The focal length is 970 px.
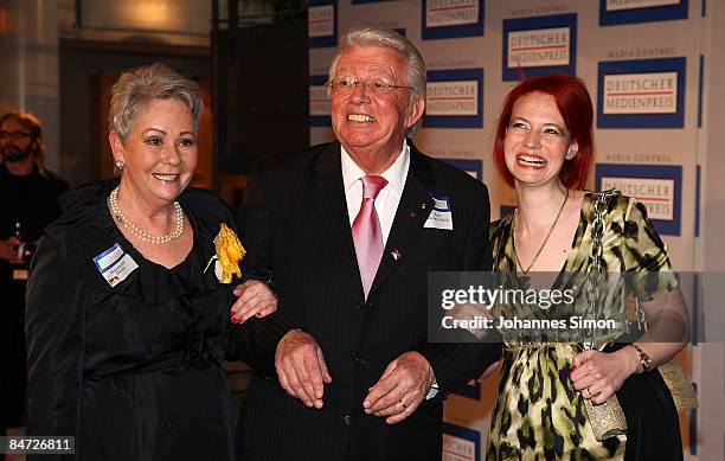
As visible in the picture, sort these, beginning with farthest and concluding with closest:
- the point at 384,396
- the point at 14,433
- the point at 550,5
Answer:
the point at 14,433 → the point at 550,5 → the point at 384,396

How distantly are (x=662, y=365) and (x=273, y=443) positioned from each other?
1.29 meters

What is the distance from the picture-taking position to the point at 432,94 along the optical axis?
20.4 ft

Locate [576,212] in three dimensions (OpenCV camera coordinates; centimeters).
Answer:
(70, -6, 317)

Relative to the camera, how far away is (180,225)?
312 cm

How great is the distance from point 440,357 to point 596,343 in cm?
50

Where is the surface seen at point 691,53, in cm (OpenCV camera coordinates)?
(160, -86, 471)

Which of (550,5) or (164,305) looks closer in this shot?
(164,305)

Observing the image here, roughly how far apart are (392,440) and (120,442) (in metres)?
0.84

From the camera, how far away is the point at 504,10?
18.7 ft

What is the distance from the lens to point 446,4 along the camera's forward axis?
6.06 m

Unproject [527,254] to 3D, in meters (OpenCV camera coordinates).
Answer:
(0.55, 0.08, 3.20)

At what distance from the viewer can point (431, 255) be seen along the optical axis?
310 cm

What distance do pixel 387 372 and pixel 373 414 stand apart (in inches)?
6.1

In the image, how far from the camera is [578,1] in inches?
206

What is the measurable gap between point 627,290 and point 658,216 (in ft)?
6.36

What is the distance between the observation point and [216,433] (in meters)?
3.06

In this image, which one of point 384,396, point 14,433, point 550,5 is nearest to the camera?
point 384,396

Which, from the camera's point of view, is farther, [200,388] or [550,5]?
[550,5]

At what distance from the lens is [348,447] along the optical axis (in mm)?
3029

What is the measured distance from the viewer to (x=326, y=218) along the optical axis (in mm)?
3111

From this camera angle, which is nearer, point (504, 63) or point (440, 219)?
point (440, 219)

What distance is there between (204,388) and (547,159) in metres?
1.31
